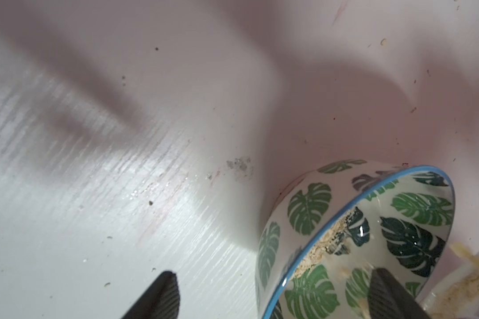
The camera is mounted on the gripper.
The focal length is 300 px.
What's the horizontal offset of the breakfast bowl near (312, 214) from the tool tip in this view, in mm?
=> Estimate: 16 mm to the right.
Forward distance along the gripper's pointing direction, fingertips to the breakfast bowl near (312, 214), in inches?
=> 1.1 in or so.
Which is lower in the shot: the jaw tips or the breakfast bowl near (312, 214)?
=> In the shot, the jaw tips appear lower than the breakfast bowl near (312, 214).
